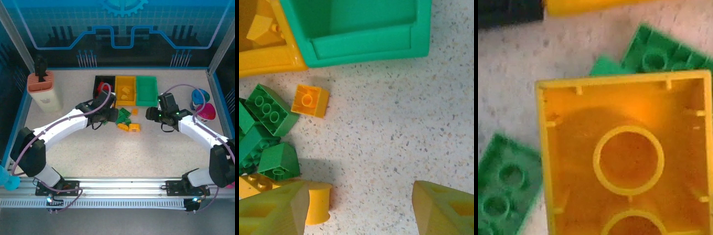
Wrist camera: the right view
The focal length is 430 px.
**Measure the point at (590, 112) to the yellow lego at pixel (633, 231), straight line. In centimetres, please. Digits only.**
2.4

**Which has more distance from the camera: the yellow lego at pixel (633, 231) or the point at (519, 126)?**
point at (519, 126)

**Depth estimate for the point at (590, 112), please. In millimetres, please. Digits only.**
82

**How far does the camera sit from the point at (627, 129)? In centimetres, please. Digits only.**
7.4

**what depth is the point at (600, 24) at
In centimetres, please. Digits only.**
24.9

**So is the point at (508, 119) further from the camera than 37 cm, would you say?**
No

